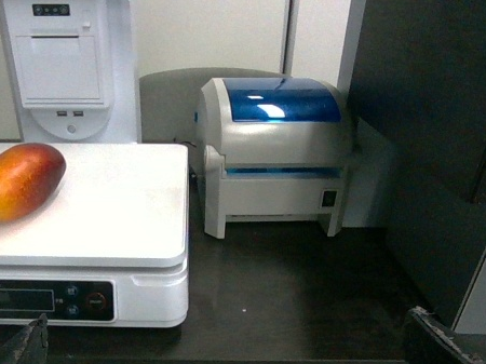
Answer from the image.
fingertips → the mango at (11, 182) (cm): 33.2
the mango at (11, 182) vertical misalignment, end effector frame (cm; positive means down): 8.4
